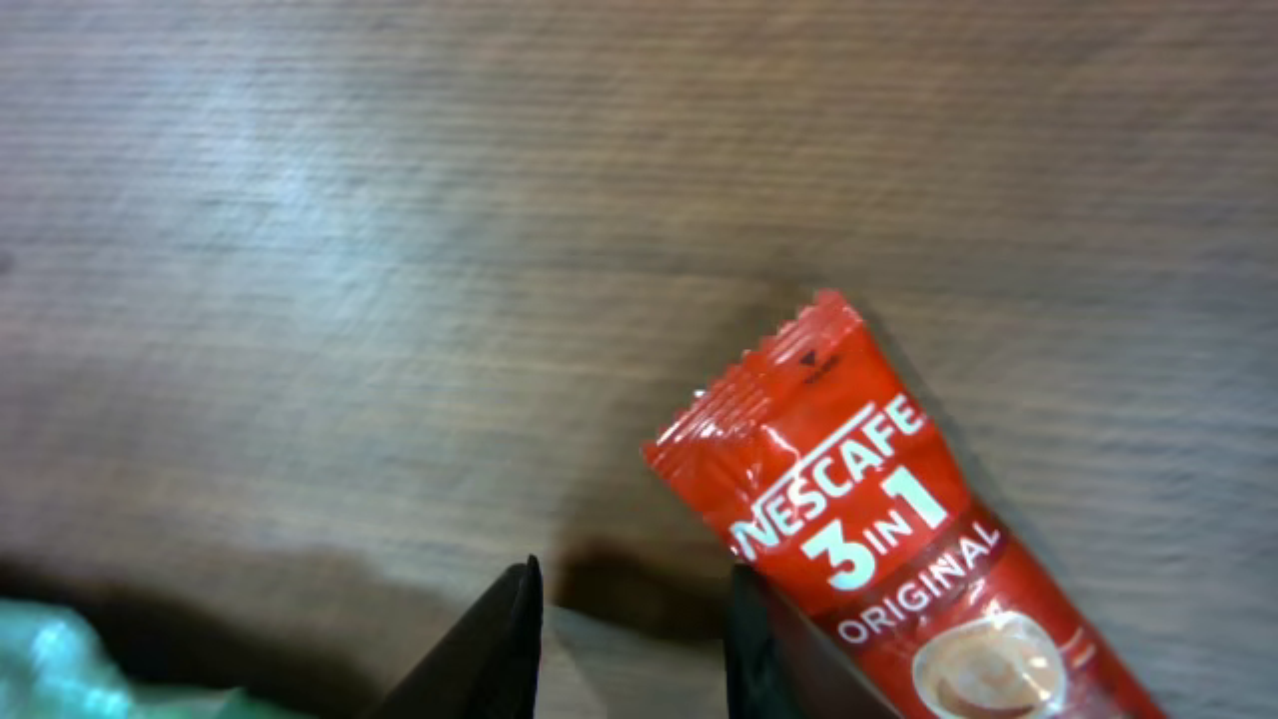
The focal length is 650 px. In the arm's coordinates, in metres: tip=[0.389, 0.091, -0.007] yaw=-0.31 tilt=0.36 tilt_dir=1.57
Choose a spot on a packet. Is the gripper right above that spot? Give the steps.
Packet: at (801, 456)
Spot straight below the gripper: (635, 579)
Offset right in the picture: about 0.023 m
Offset up in the picture: about 0.024 m
Picture right, in the arm's axes = (cos(yaw), sin(yaw)) = (cos(-0.31), sin(-0.31)) = (0.952, -0.305)
Picture up, in the arm's axes = (-sin(yaw), cos(yaw)) = (0.305, 0.952)
Move = offset right * picture right + offset up * picture up = 0.023 * (0.952, -0.305) + 0.024 * (0.305, 0.952) = (0.029, 0.016) m
New position = tip + move = (0.389, 0.091) + (0.029, 0.016) = (0.418, 0.107) m
Length of the move = sqrt(0.029^2 + 0.016^2) = 0.033 m
Lined up (within 0.02 m)? 0.033 >= 0.02, so no
